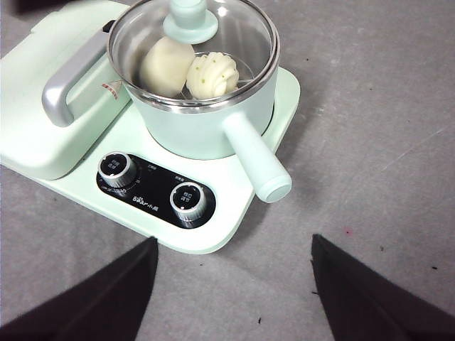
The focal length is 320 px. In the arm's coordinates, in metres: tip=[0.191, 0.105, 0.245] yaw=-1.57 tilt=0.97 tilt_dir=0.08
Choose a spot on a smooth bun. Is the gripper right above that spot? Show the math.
Smooth bun: pixel (165, 67)
Where the gripper would land: (259, 331)
Gap right in the picture ≈ -0.081 m
Gap up in the picture ≈ 0.223 m
Picture right, in the arm's axes = (cos(yaw), sin(yaw)) = (cos(-1.57), sin(-1.57)) = (0.001, -1.000)
Picture up, in the arm's axes = (-sin(yaw), cos(yaw)) = (1.000, 0.001)
Move = gap right × picture right + gap up × picture up = -0.081 × (0.001, -1.000) + 0.223 × (1.000, 0.001) = (0.223, 0.081) m
Goal = tip + move = (0.191, 0.105) + (0.223, 0.081) = (0.414, 0.186) m
Length of the move = √(0.223² + 0.081²) = 0.237 m
Lined up (within 0.02 m)? 0.237 ≥ 0.02, so no
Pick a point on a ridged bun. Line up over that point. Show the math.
Ridged bun: pixel (211, 74)
Where the gripper would land: (259, 331)
Gap right in the picture ≈ -0.034 m
Gap up in the picture ≈ 0.215 m
Picture right, in the arm's axes = (cos(yaw), sin(yaw)) = (cos(-1.57), sin(-1.57)) = (0.001, -1.000)
Picture up, in the arm's axes = (-sin(yaw), cos(yaw)) = (1.000, 0.001)
Move = gap right × picture right + gap up × picture up = -0.034 × (0.001, -1.000) + 0.215 × (1.000, 0.001) = (0.215, 0.034) m
Goal = tip + move = (0.191, 0.105) + (0.215, 0.034) = (0.406, 0.139) m
Length of the move = √(0.215² + 0.034²) = 0.218 m
Already lined up (within 0.02 m)? 0.218 ≥ 0.02, so no
